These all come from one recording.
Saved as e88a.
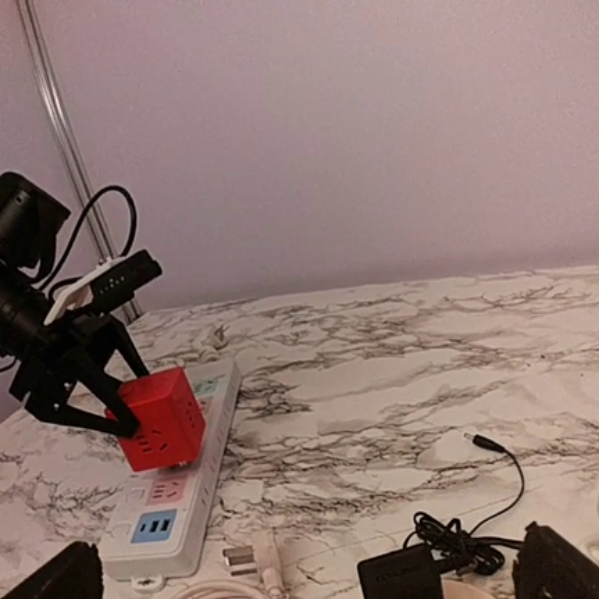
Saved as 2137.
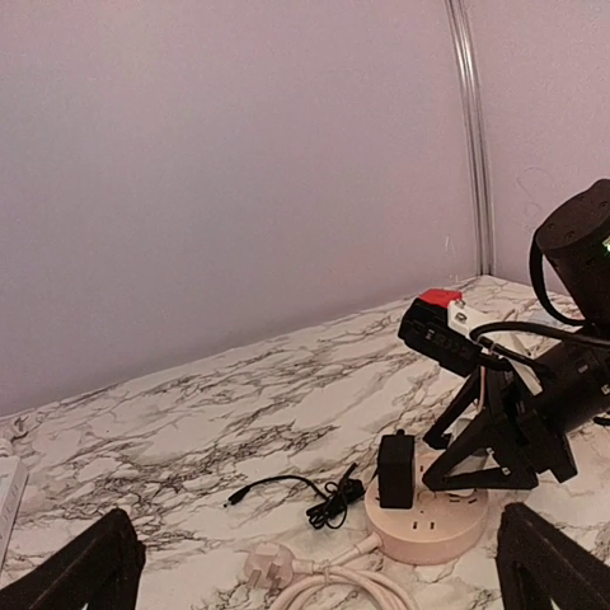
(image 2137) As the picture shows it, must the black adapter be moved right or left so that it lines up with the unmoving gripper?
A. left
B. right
A
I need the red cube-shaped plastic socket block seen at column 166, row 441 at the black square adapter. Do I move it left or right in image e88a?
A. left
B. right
B
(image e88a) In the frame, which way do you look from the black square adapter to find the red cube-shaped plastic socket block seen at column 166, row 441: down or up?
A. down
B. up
B
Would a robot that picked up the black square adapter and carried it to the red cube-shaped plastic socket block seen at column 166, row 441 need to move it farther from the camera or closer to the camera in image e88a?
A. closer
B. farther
B
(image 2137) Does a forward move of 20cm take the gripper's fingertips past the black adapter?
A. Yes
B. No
A
